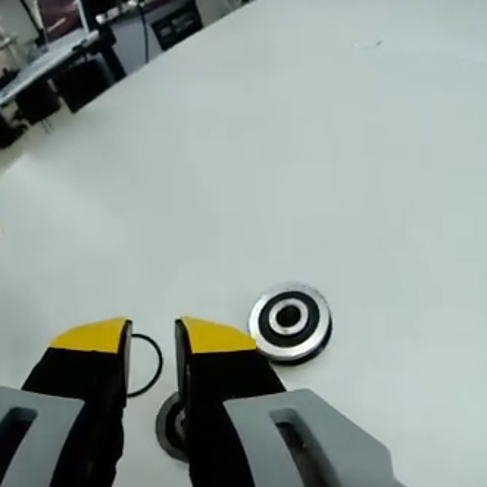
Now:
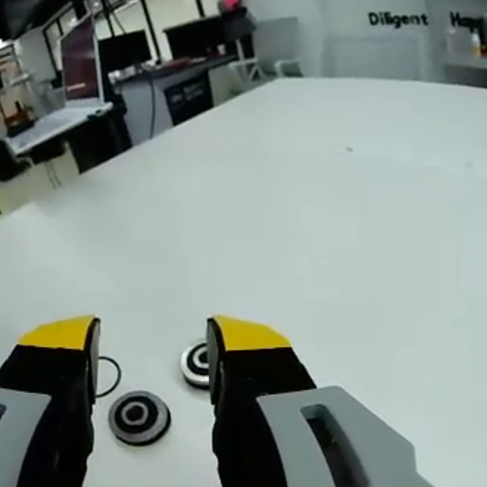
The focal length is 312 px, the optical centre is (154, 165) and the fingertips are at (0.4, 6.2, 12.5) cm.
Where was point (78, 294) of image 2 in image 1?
[87, 247]
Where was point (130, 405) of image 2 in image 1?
[171, 404]
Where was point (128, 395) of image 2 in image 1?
[171, 391]
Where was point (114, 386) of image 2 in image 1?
[153, 379]
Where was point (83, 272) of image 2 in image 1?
[86, 220]
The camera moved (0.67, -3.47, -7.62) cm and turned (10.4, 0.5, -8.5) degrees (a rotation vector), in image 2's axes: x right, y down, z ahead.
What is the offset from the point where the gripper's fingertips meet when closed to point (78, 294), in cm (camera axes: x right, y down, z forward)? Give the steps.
Same point in image 1: (87, 247)
Lens distortion: too large to triangulate
Depth by eye ≈ 31.9 cm
Right of the camera ≈ -8.4 cm
Down from the camera ≈ 14.4 cm
Offset = (right, down, depth) - fingertips = (-8.4, 14.4, 31.9) - (0.4, 6.2, 12.5) = (-8.8, 8.2, 19.4) cm
Between the fingers? no
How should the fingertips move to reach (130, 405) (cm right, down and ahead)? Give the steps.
Same point in image 1: (171, 404)
Lens distortion: too large to triangulate
Depth by eye ≈ 17.0 cm
Right of the camera ≈ -1.7 cm
Down from the camera ≈ 16.7 cm
Offset = (right, down, depth) - fingertips = (-1.7, 16.7, 17.0) - (0.4, 6.2, 12.5) = (-2.1, 10.5, 4.5) cm
Between the fingers? no
